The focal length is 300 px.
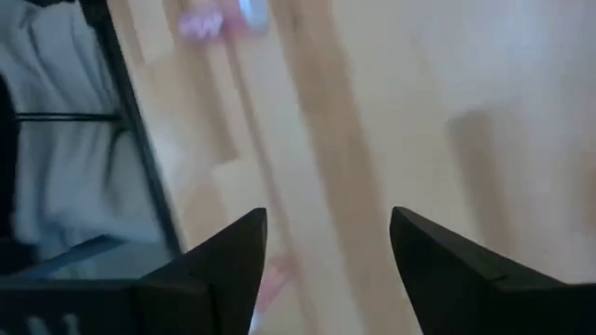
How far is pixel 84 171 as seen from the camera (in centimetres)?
48.7

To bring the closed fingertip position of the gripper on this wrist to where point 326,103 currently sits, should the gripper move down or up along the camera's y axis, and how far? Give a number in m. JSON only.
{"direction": "up", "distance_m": 0.064}

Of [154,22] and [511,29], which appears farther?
[154,22]

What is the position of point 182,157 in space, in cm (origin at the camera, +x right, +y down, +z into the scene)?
(-10.6, -1.0, 26.5)

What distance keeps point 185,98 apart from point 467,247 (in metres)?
0.24

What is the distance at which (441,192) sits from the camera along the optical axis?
19.7 cm

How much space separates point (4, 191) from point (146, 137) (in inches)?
14.76

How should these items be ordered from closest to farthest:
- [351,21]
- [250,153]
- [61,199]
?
[351,21]
[250,153]
[61,199]

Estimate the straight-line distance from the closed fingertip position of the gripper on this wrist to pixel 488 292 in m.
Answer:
0.06

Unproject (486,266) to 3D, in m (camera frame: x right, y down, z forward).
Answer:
(0.039, 0.021, 0.064)

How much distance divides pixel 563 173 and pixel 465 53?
90mm

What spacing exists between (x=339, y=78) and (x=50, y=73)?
53.5 cm

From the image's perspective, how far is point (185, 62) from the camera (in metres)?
0.25

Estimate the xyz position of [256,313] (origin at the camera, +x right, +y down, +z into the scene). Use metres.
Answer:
(-0.040, 0.127, 0.264)

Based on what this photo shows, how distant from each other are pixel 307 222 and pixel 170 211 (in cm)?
13.4

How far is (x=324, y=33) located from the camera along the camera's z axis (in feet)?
0.68

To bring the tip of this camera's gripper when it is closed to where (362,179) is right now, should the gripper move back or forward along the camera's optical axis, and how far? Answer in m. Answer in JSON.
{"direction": "forward", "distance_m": 0.104}

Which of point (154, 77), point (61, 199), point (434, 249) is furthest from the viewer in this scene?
point (61, 199)

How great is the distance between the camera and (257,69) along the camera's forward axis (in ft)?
0.74

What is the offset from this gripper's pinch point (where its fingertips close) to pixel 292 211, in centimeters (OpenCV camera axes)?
(-1.8, 1.5, 12.7)

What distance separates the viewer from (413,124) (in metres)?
0.20

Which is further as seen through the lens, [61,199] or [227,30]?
[61,199]

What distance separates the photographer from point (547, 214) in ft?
0.59

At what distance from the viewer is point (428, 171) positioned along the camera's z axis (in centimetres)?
19.7

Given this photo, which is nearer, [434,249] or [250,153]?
[434,249]

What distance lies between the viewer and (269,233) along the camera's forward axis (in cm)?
24.7
